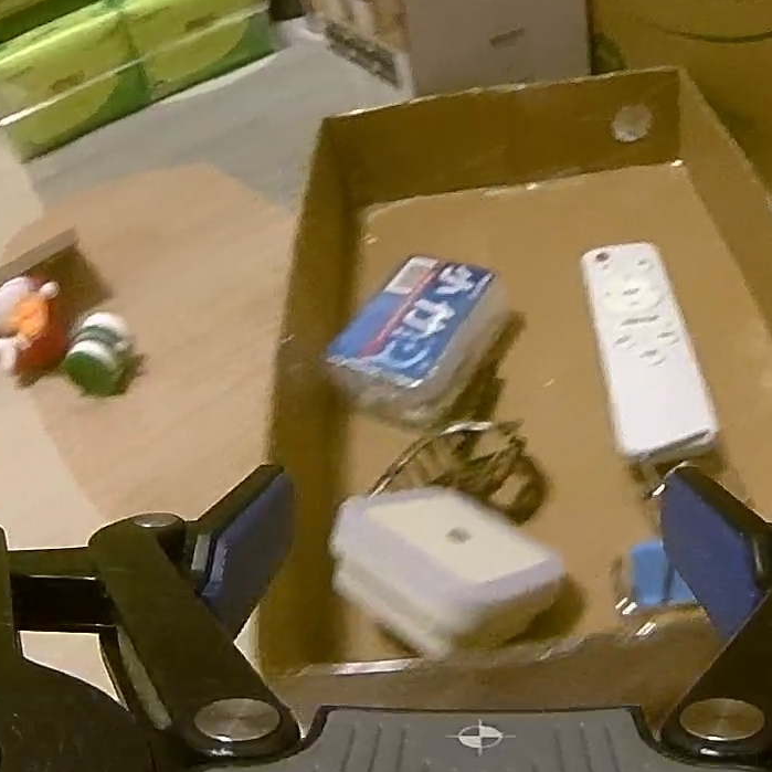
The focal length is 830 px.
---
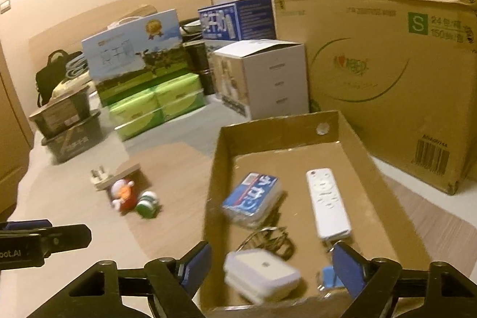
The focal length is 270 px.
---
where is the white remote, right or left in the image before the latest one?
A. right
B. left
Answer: A
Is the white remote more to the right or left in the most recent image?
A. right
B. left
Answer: A
